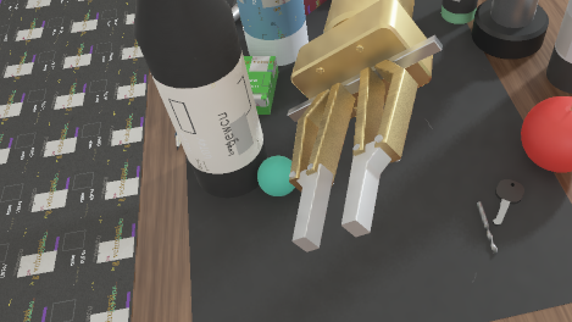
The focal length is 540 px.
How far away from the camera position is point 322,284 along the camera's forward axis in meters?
0.475

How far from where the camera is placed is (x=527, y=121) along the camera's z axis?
0.497 meters

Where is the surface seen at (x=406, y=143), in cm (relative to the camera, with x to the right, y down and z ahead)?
(12.7, -1.9, 56.1)

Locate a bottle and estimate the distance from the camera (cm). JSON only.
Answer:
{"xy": [188, 39], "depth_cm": 40.0}

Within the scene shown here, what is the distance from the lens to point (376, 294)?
1.515ft

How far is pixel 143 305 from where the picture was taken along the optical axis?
19.20 inches

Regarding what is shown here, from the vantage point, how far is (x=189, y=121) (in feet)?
1.518

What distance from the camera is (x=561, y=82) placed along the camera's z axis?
0.573 metres

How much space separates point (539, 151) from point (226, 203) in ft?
0.998

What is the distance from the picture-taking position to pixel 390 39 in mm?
333

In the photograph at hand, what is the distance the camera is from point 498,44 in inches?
23.84

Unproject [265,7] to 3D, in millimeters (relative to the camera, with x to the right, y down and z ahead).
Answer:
(-22, -167, 596)

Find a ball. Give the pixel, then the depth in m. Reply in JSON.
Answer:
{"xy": [275, 176], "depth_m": 0.511}
